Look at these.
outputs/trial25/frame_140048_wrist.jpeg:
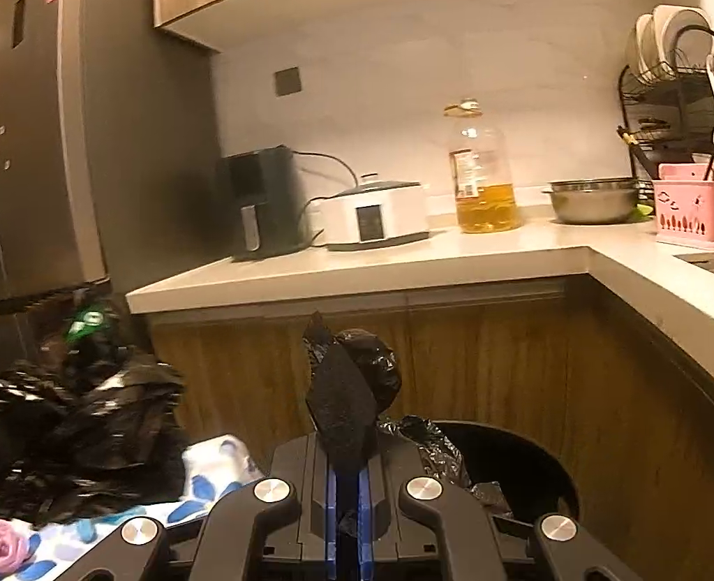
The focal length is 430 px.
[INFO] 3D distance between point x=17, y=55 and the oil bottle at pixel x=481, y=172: 1.24 m
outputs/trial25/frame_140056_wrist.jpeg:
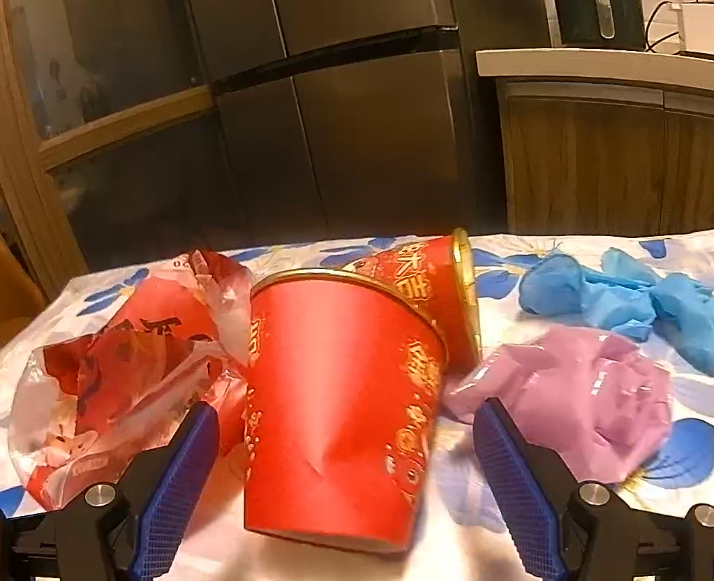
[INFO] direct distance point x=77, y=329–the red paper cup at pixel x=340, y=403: 0.31 m
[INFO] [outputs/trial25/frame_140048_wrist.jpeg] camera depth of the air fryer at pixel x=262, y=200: 1.14 m
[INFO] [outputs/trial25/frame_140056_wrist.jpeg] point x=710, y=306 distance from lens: 0.19 m
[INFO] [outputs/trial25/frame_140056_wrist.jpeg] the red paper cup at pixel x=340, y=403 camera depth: 0.12 m
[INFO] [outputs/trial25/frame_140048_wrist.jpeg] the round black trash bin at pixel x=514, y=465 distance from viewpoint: 0.32 m
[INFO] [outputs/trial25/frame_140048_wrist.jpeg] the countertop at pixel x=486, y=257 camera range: 0.72 m
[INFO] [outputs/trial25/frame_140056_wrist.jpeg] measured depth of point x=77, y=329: 0.32 m
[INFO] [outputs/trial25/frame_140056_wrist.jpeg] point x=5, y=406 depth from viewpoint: 0.23 m
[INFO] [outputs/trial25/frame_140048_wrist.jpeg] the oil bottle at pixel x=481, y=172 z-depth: 1.01 m
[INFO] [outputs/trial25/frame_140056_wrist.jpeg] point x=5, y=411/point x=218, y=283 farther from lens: point x=5, y=411
